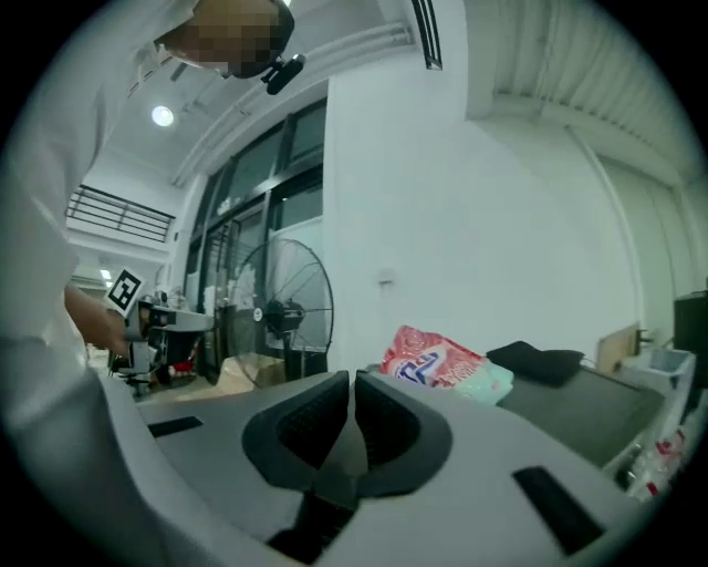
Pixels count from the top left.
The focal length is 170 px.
estimated depth of pixel (418, 278) (cm) = 86
estimated depth of pixel (315, 343) (cm) = 135
estimated depth of pixel (417, 184) (cm) = 91
estimated depth of pixel (297, 168) (cm) = 166
estimated depth of pixel (289, 369) (cm) = 85
